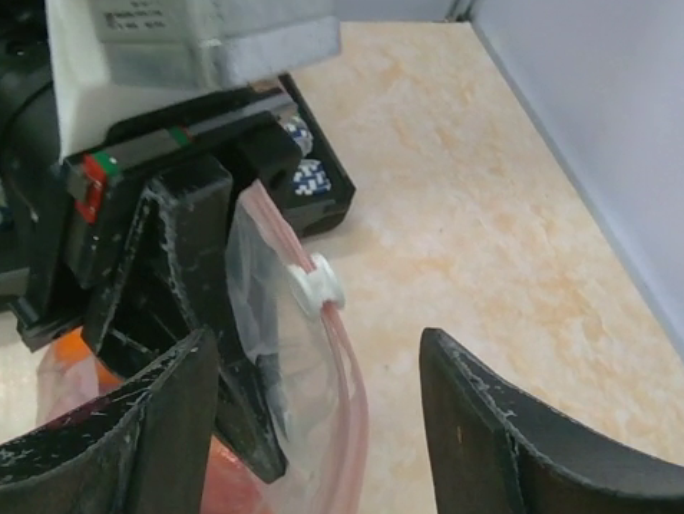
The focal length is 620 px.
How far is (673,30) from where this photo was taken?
614mm

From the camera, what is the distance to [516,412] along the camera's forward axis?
0.315ft

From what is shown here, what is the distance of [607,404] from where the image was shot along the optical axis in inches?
21.98

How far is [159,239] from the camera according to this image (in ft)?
0.549

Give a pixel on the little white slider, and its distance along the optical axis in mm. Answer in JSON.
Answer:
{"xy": [317, 284], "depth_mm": 164}

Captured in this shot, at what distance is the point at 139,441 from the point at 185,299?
9.6 cm

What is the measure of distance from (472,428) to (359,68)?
690 mm

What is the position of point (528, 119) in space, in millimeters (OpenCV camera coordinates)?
(229, -168, 765)

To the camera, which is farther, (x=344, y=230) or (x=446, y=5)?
(x=446, y=5)

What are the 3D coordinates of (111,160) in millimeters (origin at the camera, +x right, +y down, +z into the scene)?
(-57, -24, 152)

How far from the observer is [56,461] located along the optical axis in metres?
0.073

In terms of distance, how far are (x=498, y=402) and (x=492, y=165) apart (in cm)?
63.1

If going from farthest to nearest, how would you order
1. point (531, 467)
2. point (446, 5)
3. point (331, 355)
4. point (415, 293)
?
point (446, 5) > point (415, 293) > point (331, 355) > point (531, 467)

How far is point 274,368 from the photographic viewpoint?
7.55 inches

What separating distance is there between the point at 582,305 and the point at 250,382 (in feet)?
1.628

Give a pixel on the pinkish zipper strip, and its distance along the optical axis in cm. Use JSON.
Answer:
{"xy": [354, 421], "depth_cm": 16.7}

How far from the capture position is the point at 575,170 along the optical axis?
735 mm

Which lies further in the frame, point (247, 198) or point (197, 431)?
point (247, 198)

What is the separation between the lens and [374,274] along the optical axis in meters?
0.574
